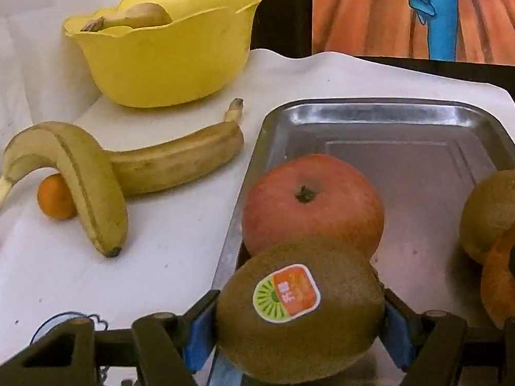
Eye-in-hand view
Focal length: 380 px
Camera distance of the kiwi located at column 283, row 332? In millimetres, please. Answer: 112 mm
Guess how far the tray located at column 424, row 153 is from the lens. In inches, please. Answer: 11.6 in
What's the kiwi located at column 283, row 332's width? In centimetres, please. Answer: 5.6 cm
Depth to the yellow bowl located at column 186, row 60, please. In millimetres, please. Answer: 307 mm
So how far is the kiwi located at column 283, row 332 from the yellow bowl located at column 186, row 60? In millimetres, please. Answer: 272 mm
